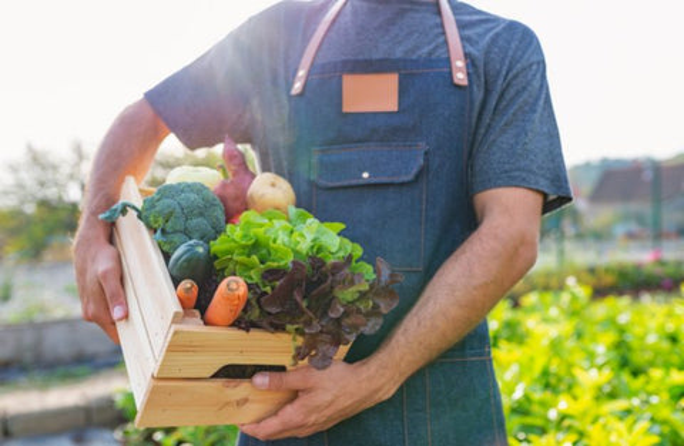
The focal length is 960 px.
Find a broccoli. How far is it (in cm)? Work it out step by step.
Location: (177, 214)
Edge pixels: (100, 214), (224, 215)
Apparent size = √((224 − 100)² + (215 − 214)²) = 124 px
True size ≈ 16.7 cm
Depth = focal length × true size ÷ apparent size = 960 × 16.7 ÷ 124 = 129.3 cm
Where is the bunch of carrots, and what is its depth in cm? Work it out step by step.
Location: (220, 301)
Edge pixels: (175, 294), (245, 302)
Apparent size = √((245 − 175)² + (302 − 294)²) = 70 px
True size ≈ 8.4 cm
Depth = focal length × true size ÷ apparent size = 960 × 8.4 ÷ 70 = 115.2 cm
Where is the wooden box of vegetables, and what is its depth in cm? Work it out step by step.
Location: (257, 335)
Edge pixels: (123, 346), (399, 278)
Apparent size = √((399 − 123)² + (346 − 278)²) = 284 px
True size ≈ 35.5 cm
Depth = focal length × true size ÷ apparent size = 960 × 35.5 ÷ 284 = 120.0 cm
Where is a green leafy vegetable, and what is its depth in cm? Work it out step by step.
Location: (305, 281)
Edge pixels: (225, 231), (379, 325)
Apparent size = √((379 − 225)² + (325 − 231)²) = 180 px
True size ≈ 22.6 cm
Depth = focal length × true size ÷ apparent size = 960 × 22.6 ÷ 180 = 120.5 cm
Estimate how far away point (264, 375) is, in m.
1.23
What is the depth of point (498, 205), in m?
1.41
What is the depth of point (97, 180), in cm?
152.9
